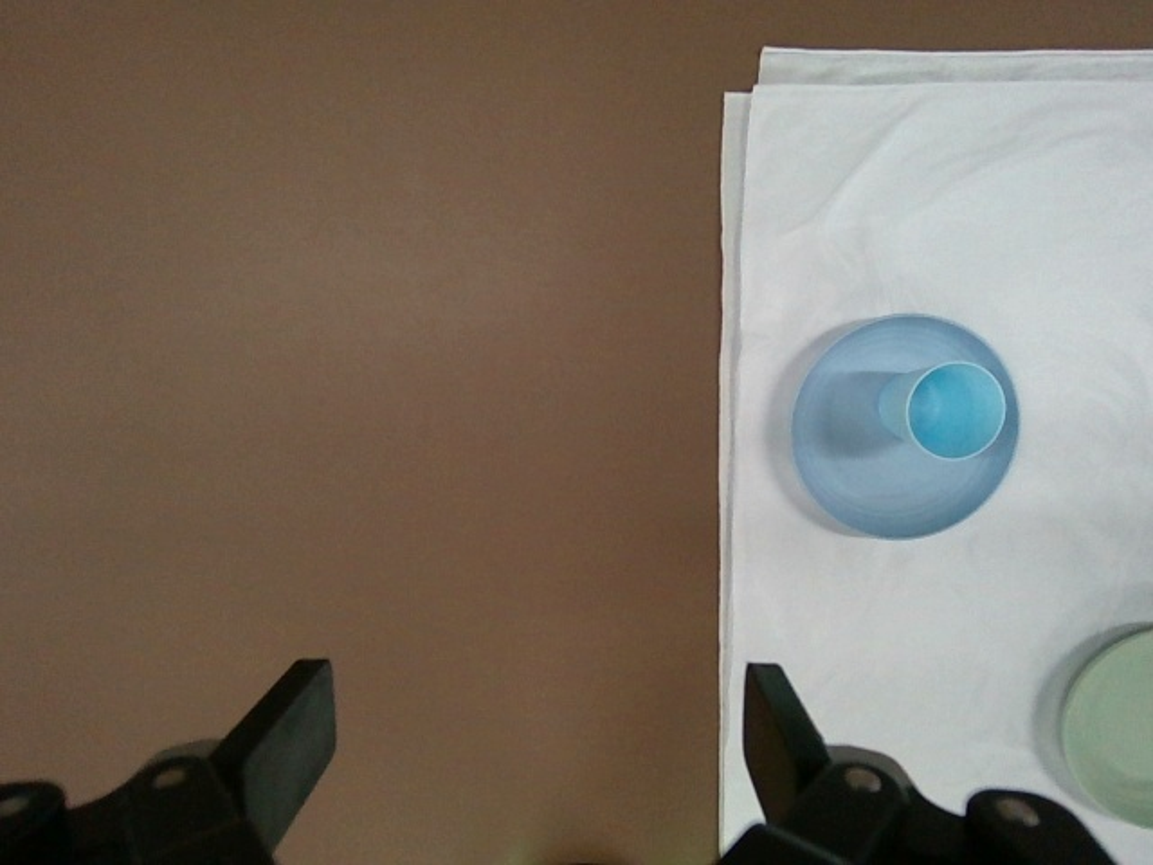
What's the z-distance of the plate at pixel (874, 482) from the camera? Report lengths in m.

Approximately 0.624 m.

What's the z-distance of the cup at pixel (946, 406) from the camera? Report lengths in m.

Approximately 0.584 m.

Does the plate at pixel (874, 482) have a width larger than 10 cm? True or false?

true

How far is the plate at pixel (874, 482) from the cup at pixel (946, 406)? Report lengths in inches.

It comes to 3.5 in.

